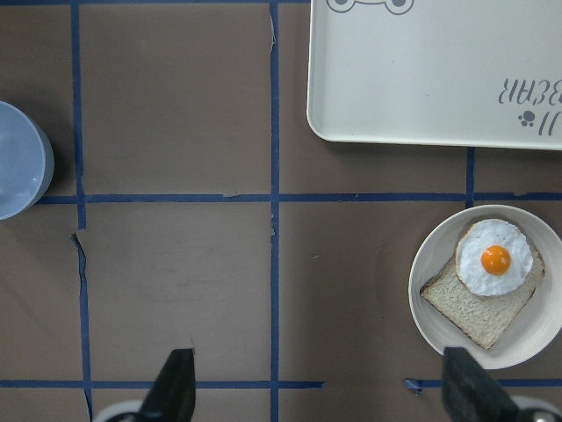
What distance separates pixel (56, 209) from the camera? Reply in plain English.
Pixel (56, 209) is at a depth of 50.8 cm.
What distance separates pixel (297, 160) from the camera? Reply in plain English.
Pixel (297, 160) is at a depth of 50.3 cm.
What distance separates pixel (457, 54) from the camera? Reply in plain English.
Pixel (457, 54) is at a depth of 49.2 cm.
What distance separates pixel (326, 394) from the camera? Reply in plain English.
Pixel (326, 394) is at a depth of 52.3 cm.
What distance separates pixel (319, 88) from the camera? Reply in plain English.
Pixel (319, 88) is at a depth of 49.4 cm.
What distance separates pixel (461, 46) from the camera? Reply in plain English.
Pixel (461, 46) is at a depth of 49.1 cm.
